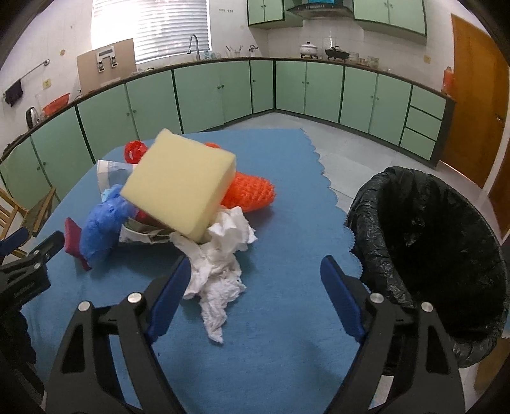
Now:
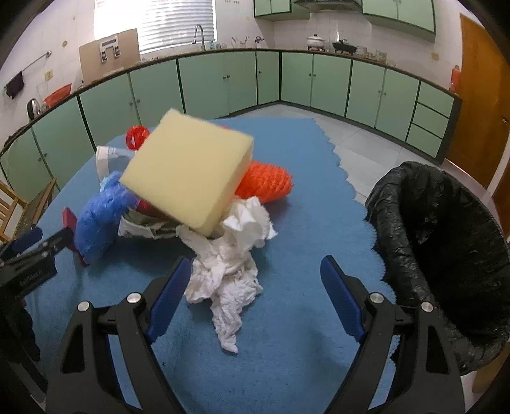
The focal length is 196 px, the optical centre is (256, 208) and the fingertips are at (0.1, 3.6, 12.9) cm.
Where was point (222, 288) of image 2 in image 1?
[208, 286]
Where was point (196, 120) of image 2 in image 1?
[186, 139]
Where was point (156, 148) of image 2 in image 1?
[152, 165]
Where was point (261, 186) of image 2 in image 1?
[243, 196]
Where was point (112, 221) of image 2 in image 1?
[114, 229]
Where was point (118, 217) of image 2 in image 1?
[119, 225]
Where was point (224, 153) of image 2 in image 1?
[210, 170]
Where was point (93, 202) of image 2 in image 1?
[96, 211]
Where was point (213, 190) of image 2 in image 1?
[200, 201]
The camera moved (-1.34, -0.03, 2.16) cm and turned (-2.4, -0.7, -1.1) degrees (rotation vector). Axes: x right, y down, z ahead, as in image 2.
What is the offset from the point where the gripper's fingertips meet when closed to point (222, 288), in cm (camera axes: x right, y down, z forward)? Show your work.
In image 1: (208, 286)
Lens distortion: small
With the camera's turn undone = (208, 286) rotated by (2.4, 0.7, 1.1) degrees = (210, 276)
Parallax in x = 210 - 222 = -12 px
Pixels from centre = 210 - 256 = -46 px
Depth = (focal length × move right - pixels from centre × move ahead) / parallax = (196 × (-1.34) - (-46) × 2.16) / (-12) = (-262.64 - (-99.36)) / (-12) = -163.28 / (-12) = 13.6 cm
Right of the camera ≈ -2.6 cm
Down from the camera ≈ 6.0 cm
Offset = (right, down, depth) - fingertips = (-2.6, 6.0, 13.6) - (0.1, 3.6, 12.9) = (-2.7, 2.4, 0.7) cm
Between the fingers? no
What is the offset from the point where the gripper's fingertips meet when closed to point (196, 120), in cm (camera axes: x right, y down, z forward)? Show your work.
In image 1: (186, 139)
Lens distortion: too large to triangulate
Depth by eye ≈ 15.2 cm
Right of the camera ≈ -5.2 cm
Down from the camera ≈ -7.6 cm
Offset = (right, down, depth) - fingertips = (-5.2, -7.6, 15.2) - (0.1, 3.6, 12.9) = (-5.3, -11.2, 2.3) cm
Between the fingers? no
